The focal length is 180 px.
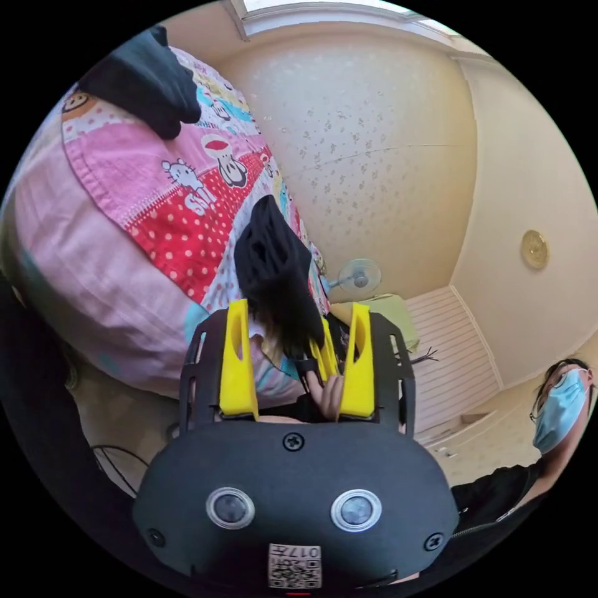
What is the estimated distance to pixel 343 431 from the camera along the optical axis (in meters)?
0.048

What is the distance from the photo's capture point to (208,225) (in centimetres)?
21.0

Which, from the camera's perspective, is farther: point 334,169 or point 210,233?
point 334,169

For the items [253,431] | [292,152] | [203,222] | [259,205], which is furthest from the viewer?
[292,152]

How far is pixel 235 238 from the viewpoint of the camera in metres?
0.284

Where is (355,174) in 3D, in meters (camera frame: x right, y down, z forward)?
(0.468, -1.131, 1.231)

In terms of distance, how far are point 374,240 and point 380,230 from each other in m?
0.136

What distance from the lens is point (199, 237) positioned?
0.609 feet

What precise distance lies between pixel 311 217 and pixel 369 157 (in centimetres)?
76.7

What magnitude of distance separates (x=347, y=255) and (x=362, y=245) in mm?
199

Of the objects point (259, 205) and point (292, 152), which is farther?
point (292, 152)

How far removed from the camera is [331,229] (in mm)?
1627

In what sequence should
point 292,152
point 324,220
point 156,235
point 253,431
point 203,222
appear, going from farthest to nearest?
point 324,220, point 292,152, point 203,222, point 156,235, point 253,431

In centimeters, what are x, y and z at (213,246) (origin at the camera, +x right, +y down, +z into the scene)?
(-11.8, -8.0, 21.3)

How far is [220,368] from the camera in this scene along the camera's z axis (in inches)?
2.94

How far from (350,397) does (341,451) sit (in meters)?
0.026

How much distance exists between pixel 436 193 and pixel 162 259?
2.254 m

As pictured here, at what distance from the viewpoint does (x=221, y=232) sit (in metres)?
0.244

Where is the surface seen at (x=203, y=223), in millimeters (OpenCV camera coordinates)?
(-129, -109, 199)

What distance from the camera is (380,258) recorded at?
1.905m

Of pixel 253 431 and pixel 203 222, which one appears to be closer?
pixel 253 431

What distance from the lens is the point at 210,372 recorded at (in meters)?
0.073

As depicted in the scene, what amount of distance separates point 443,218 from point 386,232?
781 millimetres
